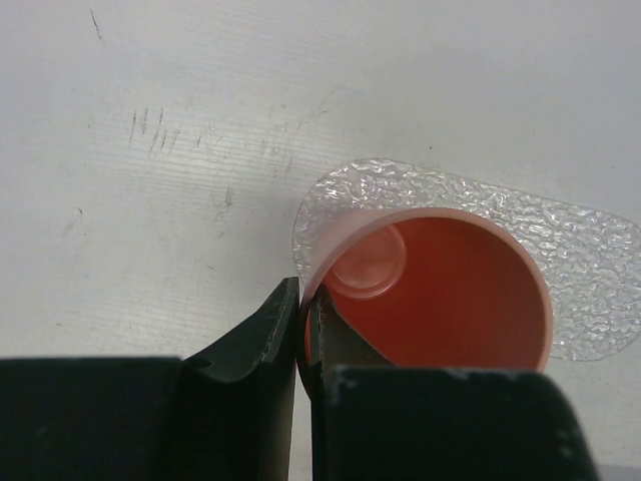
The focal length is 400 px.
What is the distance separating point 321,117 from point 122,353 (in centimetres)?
21.2

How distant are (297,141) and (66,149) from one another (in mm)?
149

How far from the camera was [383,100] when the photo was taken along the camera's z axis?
26.7 centimetres

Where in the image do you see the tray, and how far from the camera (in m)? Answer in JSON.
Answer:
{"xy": [591, 251], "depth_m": 0.300}

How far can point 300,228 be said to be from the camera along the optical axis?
0.27 meters

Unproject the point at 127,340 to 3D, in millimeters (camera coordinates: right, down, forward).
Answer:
(-132, 66, 272)

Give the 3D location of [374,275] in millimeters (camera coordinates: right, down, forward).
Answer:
(32, 18, 230)

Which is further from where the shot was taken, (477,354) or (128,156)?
(128,156)

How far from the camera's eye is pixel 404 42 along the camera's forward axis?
263 mm

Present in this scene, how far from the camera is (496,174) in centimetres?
28.3

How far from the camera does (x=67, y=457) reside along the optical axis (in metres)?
0.03

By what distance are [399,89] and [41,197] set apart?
0.808 ft

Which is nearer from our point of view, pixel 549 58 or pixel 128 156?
pixel 128 156

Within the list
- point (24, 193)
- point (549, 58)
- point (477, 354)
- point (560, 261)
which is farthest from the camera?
point (560, 261)

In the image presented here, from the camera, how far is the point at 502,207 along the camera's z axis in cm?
28.7

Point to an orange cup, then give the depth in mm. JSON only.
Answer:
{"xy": [451, 301], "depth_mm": 181}

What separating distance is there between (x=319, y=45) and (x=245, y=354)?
0.23 m

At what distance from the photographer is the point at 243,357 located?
0.08 m

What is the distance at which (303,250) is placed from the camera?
0.905ft
